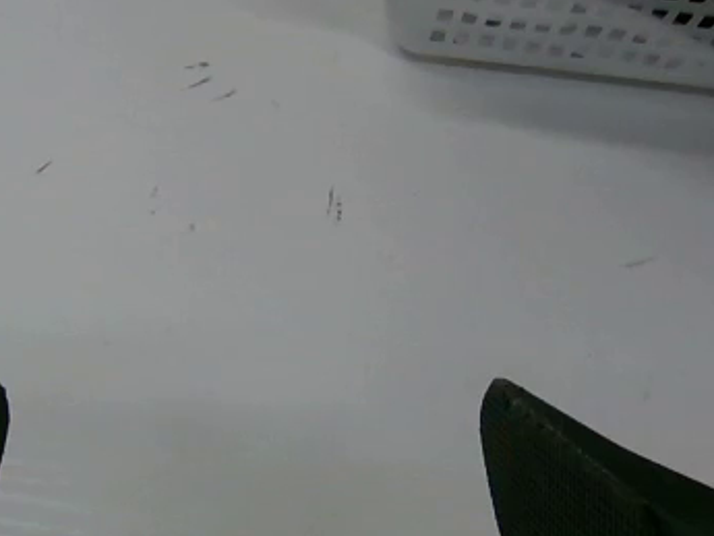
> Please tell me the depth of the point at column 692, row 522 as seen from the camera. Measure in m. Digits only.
0.085
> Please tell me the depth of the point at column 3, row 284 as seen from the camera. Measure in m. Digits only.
0.278
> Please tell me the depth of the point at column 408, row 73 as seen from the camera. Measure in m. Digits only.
0.369
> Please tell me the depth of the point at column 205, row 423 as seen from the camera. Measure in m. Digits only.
0.259
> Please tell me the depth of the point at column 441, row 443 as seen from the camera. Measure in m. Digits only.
0.267
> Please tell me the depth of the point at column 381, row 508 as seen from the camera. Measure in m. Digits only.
0.252
